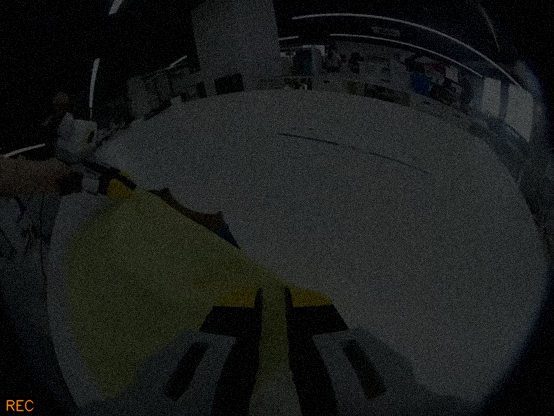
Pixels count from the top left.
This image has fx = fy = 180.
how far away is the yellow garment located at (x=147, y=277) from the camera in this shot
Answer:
5.3 inches
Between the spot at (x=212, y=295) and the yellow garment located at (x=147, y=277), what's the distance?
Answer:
3.0 inches
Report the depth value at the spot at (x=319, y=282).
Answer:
4.9 inches
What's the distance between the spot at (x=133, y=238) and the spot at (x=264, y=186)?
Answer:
6.9 inches
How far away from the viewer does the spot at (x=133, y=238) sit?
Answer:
6.8 inches
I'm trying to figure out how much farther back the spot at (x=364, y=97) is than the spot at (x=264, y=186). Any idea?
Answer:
15.7 inches
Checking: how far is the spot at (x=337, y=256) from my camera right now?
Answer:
5.5 inches
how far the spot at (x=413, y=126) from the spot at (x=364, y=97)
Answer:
14.3 inches
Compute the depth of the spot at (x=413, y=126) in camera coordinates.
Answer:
14.0 inches
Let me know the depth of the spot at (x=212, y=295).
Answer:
4.8 inches
